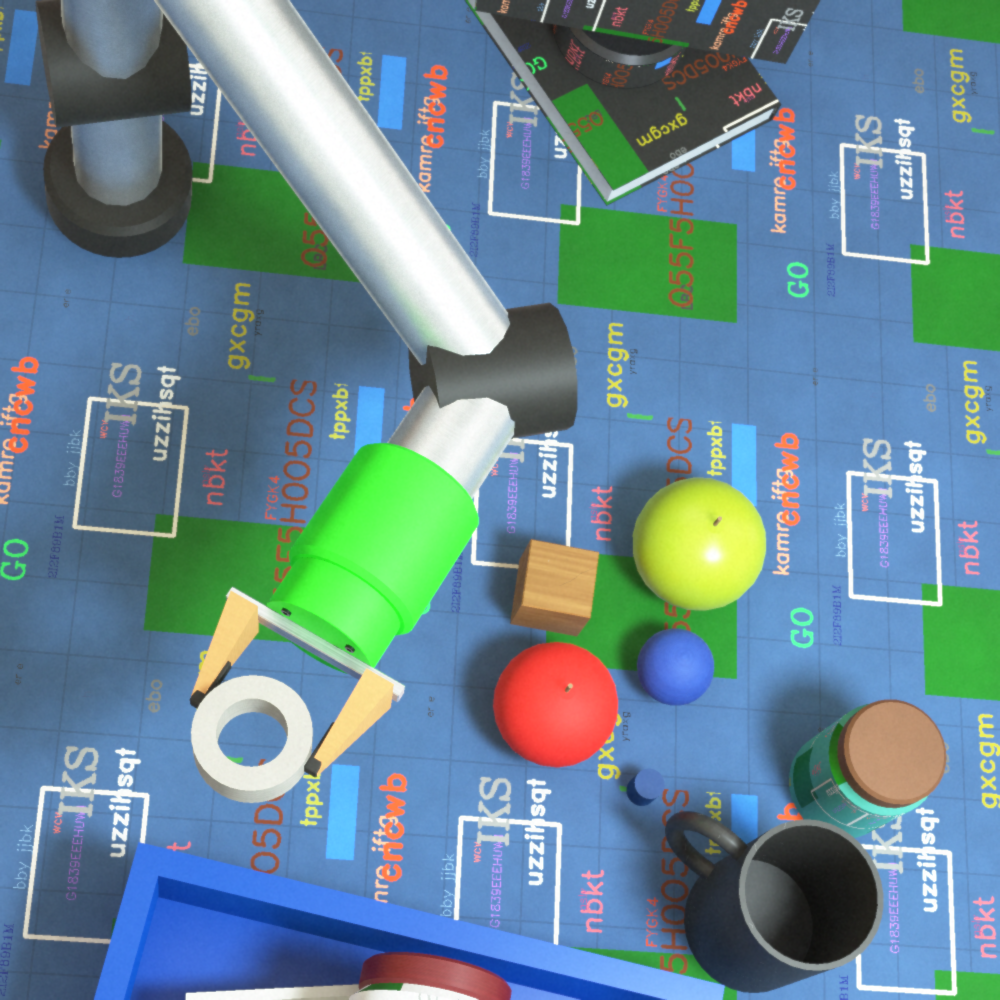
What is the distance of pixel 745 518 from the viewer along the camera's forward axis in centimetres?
109.1

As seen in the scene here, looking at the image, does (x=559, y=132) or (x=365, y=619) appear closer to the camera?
(x=365, y=619)

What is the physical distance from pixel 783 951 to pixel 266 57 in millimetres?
547

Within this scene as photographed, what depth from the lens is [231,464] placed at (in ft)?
3.681

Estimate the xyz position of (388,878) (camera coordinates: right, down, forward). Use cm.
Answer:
(-6.0, 20.2, 105.9)

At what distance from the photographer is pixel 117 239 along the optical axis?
1127mm

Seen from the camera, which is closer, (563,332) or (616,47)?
(563,332)

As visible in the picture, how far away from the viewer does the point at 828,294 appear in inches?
48.07

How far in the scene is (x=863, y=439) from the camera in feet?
3.909

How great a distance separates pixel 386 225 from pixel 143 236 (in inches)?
10.25

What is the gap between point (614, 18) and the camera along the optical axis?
3.860 feet

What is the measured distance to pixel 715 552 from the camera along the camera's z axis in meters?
1.079

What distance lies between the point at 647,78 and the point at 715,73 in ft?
0.170

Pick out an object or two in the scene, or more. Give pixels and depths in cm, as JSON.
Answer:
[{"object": "jar", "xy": [868, 767], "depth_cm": 102.1}]

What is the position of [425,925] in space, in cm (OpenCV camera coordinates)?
(-3.7, 21.0, 97.9)

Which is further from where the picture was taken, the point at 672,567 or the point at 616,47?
the point at 616,47

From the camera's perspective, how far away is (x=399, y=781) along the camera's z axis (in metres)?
1.077

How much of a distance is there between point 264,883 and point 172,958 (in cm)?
8.8
